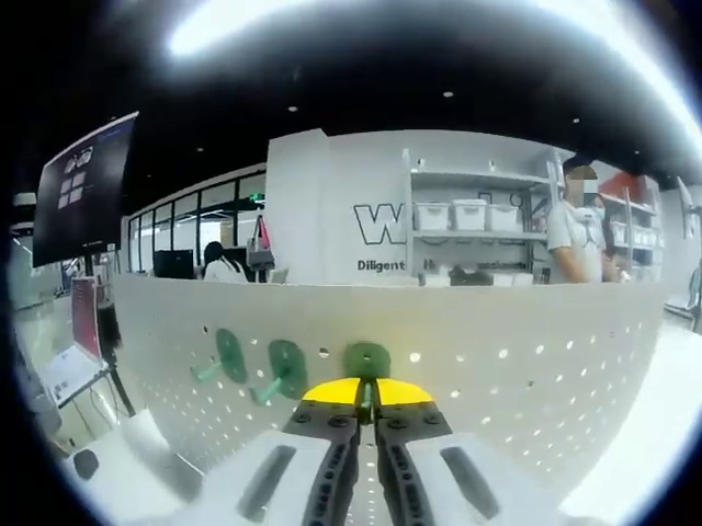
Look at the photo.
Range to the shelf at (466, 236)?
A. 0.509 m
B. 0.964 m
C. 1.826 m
C.

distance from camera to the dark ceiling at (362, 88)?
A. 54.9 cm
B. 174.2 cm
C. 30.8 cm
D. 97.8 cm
B.

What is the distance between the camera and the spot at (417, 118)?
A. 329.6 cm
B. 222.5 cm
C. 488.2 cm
B.

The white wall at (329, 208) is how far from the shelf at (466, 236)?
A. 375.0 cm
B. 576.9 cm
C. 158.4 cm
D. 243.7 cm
C.

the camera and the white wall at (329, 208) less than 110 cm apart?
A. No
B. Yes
A.

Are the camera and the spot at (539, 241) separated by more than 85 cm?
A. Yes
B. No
A.

